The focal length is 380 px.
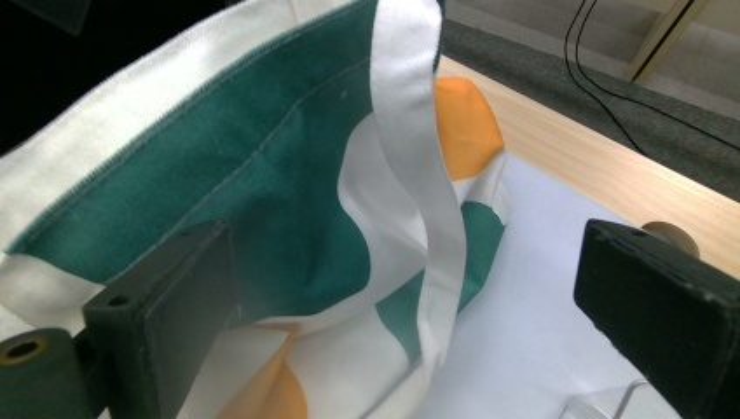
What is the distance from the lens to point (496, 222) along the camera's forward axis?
28.2 cm

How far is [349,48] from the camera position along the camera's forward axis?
0.149 m

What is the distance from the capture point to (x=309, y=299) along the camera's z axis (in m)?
0.180

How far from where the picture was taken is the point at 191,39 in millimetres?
125

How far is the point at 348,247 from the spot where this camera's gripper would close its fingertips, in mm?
75

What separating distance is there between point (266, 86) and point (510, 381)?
0.829 feet

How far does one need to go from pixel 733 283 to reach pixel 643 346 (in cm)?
2.0

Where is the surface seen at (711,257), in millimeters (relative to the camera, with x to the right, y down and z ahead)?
(299, 43, 330)

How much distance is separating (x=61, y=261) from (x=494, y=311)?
0.882 ft

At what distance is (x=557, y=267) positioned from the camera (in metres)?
0.309

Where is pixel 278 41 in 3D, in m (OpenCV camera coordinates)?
(-0.031, -0.058, 0.130)

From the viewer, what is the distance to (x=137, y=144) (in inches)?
4.25

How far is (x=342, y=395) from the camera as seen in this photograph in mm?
242

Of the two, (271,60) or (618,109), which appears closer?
(271,60)

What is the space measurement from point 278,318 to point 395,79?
123 millimetres

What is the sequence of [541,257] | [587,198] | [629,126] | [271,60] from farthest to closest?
[629,126] → [587,198] → [541,257] → [271,60]

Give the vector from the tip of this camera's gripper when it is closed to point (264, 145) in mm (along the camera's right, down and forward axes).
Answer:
(-46, -29, 21)

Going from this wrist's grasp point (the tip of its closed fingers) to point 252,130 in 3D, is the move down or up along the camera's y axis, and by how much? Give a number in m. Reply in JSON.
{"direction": "up", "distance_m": 0.034}

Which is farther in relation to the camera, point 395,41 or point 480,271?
point 480,271

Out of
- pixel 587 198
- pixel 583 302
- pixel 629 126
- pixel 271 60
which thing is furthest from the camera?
pixel 629 126

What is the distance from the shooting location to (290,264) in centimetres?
16.1

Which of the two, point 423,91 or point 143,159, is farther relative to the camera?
point 423,91

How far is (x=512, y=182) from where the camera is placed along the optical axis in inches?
13.84

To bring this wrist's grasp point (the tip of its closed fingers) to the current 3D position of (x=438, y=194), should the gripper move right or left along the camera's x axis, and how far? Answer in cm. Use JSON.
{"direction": "right", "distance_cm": 2.3}

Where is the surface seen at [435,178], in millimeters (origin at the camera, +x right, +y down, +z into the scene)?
(29, -13, 167)
